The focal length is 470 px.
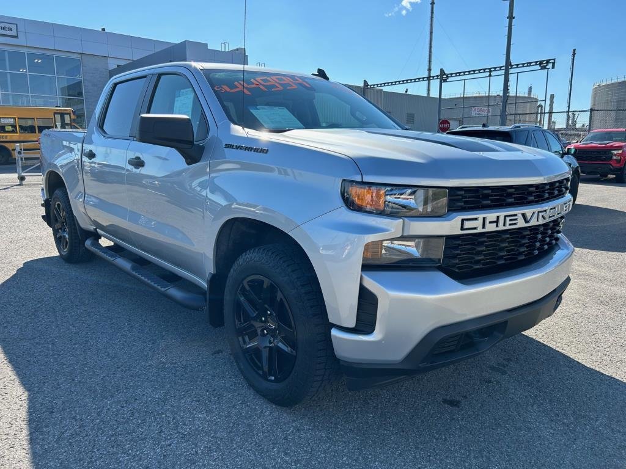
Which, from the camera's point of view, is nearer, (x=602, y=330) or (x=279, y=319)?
(x=279, y=319)

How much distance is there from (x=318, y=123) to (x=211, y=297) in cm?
132

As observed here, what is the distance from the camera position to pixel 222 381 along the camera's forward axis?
2.82m

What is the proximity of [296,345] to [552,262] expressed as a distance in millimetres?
1404

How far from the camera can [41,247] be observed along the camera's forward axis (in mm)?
6004

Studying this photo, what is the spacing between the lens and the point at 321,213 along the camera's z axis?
2086mm

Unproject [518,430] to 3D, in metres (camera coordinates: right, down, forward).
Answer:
(1.04, 0.99, 2.38)

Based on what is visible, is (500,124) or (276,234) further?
(500,124)

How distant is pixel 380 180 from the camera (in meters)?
1.98

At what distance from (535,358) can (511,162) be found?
1.53m

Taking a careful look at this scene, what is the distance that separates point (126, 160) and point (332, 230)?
87.8 inches

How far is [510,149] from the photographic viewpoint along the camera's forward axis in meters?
2.57

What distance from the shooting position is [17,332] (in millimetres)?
3479

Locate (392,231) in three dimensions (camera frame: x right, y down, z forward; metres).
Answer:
(0.32, -0.01, 1.94)

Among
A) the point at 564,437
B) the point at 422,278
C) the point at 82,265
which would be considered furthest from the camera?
the point at 82,265

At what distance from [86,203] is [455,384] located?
3.58 m

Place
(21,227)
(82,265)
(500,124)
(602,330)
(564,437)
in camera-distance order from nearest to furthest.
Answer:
(564,437)
(602,330)
(82,265)
(21,227)
(500,124)

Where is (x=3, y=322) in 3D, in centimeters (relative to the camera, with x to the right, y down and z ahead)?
(-240, 68, 367)

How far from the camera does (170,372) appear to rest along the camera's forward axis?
9.59 feet

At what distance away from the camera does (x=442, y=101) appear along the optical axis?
46688 millimetres

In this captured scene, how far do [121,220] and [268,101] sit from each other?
1.63 m

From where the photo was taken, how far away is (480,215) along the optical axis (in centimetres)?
208

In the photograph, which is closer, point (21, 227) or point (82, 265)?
point (82, 265)
